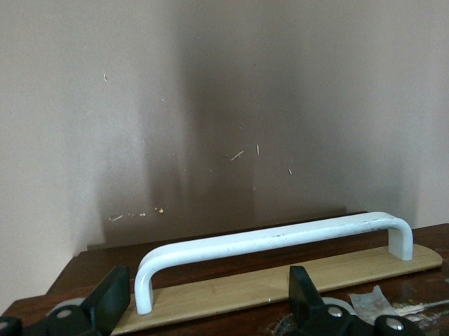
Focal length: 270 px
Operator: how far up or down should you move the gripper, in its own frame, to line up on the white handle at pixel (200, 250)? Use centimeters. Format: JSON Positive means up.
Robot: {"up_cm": 2}
